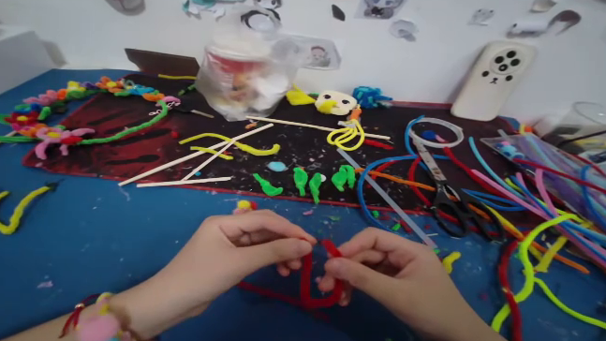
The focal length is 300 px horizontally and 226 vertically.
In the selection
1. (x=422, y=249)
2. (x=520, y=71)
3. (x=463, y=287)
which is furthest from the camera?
(x=520, y=71)

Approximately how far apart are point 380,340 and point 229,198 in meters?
0.22

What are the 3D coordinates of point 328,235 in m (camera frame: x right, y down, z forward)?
(0.026, 0.092, 0.334)

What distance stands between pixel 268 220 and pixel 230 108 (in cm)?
27.8

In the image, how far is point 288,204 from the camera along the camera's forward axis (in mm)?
353

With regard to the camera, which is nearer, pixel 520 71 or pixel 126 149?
pixel 126 149

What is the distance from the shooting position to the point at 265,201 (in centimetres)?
35.2

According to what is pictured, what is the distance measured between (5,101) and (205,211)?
0.47 metres

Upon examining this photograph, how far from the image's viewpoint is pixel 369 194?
383mm

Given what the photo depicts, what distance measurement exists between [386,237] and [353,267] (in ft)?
0.13

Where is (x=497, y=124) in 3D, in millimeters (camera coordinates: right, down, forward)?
(346, -112, 551)

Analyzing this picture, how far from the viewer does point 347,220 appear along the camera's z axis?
0.35 meters

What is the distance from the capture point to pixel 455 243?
35.7 cm

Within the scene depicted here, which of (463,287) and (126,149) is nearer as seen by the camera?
(463,287)

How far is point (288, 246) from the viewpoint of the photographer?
214mm

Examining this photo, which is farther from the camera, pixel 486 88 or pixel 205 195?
pixel 486 88

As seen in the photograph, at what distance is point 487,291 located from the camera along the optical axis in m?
0.33

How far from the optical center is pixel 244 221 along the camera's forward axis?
8.78 inches

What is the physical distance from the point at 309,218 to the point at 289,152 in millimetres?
127

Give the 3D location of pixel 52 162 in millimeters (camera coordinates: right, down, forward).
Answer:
(-303, -12, 336)

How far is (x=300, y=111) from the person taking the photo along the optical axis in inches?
19.59

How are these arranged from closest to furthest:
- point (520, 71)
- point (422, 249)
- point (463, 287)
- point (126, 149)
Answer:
1. point (422, 249)
2. point (463, 287)
3. point (126, 149)
4. point (520, 71)

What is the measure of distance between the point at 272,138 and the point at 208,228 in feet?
0.79
